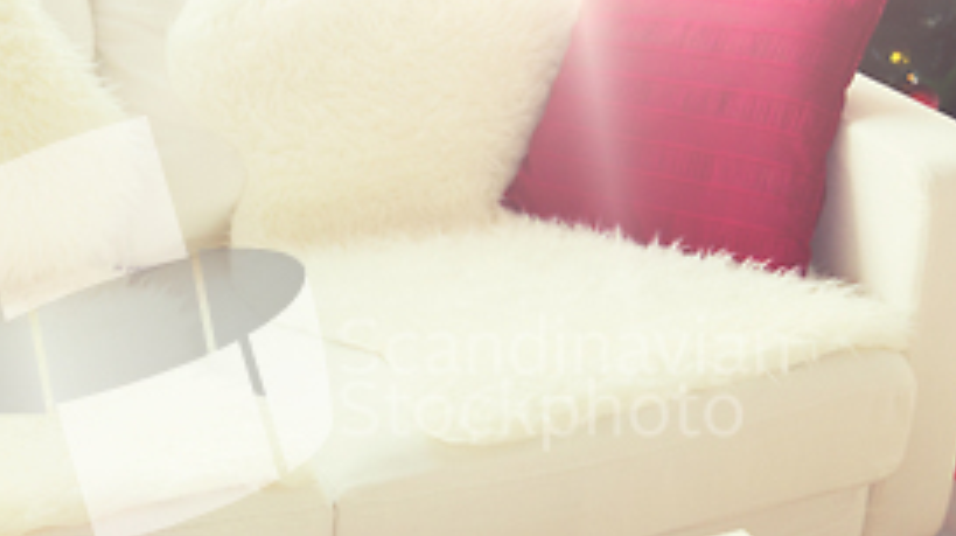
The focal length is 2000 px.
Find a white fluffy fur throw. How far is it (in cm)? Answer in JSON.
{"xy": [576, 320], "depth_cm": 209.2}
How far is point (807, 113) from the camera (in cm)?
218.0
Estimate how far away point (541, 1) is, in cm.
238.0
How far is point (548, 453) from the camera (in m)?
1.932
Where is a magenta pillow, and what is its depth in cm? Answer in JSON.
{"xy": [702, 99], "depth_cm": 223.6}
